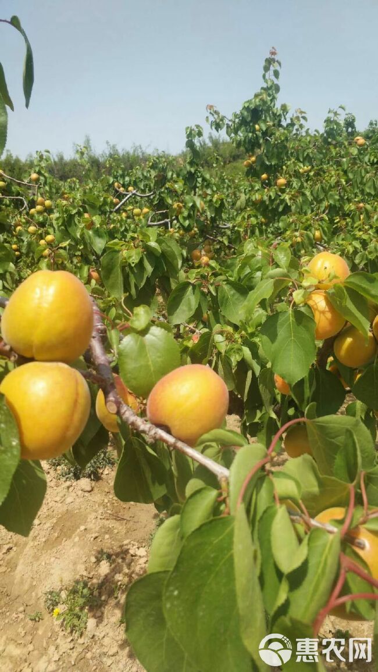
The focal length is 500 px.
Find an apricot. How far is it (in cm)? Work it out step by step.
Position in the image: (189, 401)
Opposite edges: (148, 417), (226, 388)
Size in the image = √((226 − 148)² + (417 − 388)²) = 83 px
Actual size ≈ 5.2 cm
Distance from the camera = focal length × actual size / size in the image = 500 × 5.2 / 83 = 31.3 cm
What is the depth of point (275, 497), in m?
0.25
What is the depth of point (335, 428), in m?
0.32
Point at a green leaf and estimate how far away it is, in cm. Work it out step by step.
Position in the image: (269, 561)
Opposite edges: (266, 508), (271, 612)
Size in the image = √((271 − 266)² + (612 − 508)²) = 104 px
Actual size ≈ 5.0 cm
Distance from the camera = focal length × actual size / size in the image = 500 × 5.0 / 104 = 24.0 cm
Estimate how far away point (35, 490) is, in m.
0.32
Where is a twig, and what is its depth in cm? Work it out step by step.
Position in the image: (130, 414)
Opposite edges: (90, 345), (220, 482)
Size in the image = √((220 − 90)² + (482 − 345)²) = 189 px
Actual size ≈ 11.5 cm
Distance from the camera = focal length × actual size / size in the image = 500 × 11.5 / 189 = 30.4 cm
